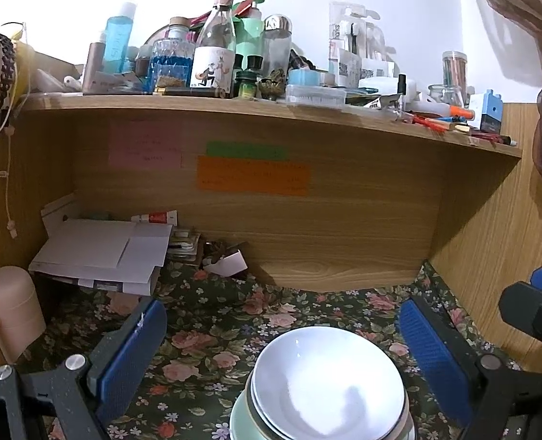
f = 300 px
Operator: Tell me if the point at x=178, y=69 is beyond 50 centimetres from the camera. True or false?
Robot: false
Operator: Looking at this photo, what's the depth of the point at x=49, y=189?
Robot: around 39.9 centimetres
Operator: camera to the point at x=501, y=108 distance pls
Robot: around 37.7 centimetres
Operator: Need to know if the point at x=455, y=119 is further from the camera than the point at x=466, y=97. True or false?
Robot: false
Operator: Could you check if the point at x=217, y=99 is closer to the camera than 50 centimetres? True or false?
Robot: true
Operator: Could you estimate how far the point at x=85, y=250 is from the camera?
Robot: around 37.3 centimetres
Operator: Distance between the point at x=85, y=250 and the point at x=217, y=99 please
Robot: around 29.0 centimetres
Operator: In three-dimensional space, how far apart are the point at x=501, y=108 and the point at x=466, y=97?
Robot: around 8.1 centimetres
